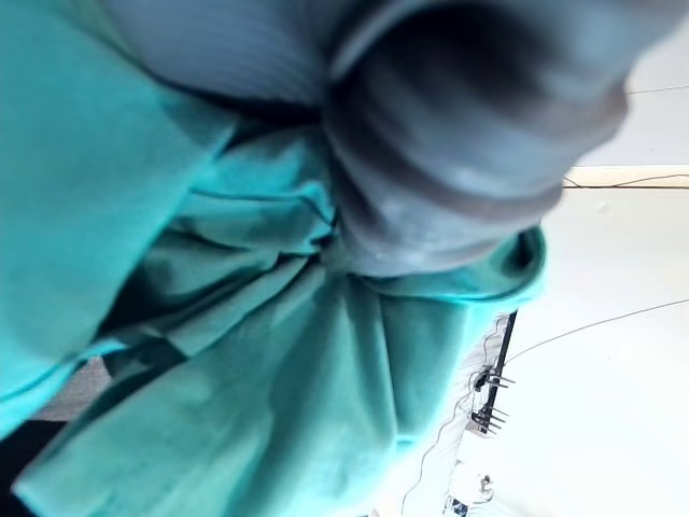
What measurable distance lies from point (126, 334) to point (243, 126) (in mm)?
49

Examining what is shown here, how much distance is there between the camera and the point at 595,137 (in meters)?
0.063

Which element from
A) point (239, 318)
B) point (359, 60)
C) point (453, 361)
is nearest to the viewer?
point (359, 60)

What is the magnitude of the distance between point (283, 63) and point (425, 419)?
9.4cm

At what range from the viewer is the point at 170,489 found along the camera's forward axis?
62 millimetres

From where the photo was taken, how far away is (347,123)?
61 mm

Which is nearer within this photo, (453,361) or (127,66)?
(127,66)

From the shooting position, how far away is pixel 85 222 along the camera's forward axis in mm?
61

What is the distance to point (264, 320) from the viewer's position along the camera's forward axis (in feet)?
0.265

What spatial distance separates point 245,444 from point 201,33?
0.265 ft

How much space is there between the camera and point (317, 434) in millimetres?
74

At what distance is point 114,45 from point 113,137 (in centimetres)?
1.7

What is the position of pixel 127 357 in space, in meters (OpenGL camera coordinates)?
(-0.047, -0.019, -0.069)

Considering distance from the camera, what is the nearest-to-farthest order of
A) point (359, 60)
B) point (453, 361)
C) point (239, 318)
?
1. point (359, 60)
2. point (239, 318)
3. point (453, 361)

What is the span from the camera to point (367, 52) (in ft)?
0.177

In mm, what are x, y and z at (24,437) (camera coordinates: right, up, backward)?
(-81, -42, -79)

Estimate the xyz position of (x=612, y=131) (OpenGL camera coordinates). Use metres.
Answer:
(0.050, 0.026, -0.063)

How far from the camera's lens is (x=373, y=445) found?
0.081 meters

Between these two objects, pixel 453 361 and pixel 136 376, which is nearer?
pixel 136 376

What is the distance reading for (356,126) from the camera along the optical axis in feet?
0.200

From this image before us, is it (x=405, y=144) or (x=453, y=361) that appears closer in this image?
(x=405, y=144)

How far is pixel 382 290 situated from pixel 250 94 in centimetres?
6.0

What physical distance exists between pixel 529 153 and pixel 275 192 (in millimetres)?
53
